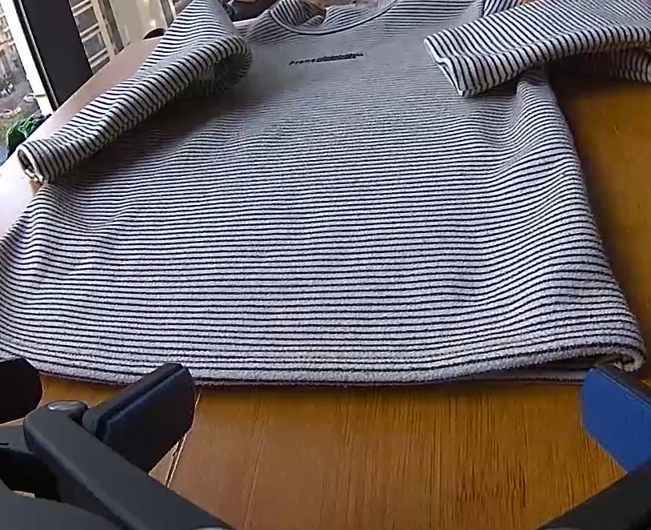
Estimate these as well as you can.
measured depth of the spot at <625, 90> ... 324 mm
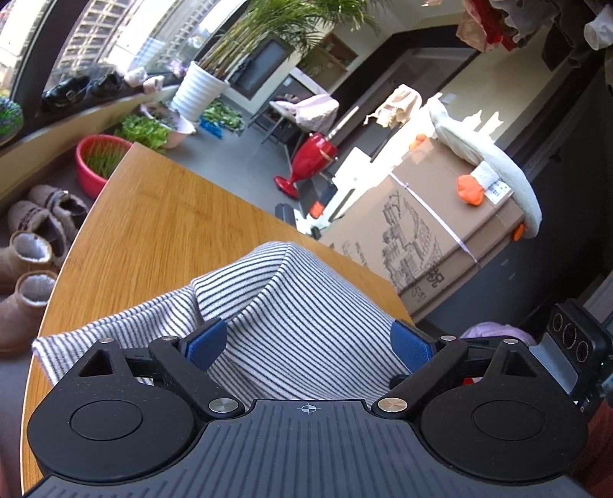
measured depth of the spot at <197, 185> ... 313 mm
